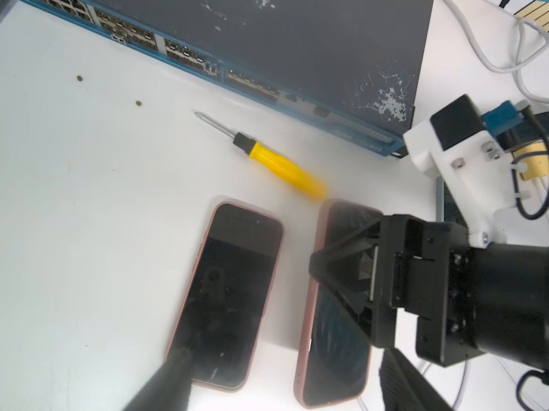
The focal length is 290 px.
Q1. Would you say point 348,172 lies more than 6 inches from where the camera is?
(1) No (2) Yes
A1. 2

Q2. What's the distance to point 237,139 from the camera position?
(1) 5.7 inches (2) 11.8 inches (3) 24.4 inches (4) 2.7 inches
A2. 2

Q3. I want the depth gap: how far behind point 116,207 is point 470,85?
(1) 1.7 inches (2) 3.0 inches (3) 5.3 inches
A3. 3

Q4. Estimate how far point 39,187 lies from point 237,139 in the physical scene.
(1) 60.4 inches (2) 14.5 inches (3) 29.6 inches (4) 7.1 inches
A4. 4

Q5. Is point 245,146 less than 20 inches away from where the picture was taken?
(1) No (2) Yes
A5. 2

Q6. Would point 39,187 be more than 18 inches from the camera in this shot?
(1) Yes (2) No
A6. 2

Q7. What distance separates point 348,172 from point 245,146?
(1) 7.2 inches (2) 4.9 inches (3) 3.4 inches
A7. 2

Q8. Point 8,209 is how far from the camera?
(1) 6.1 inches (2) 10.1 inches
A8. 2

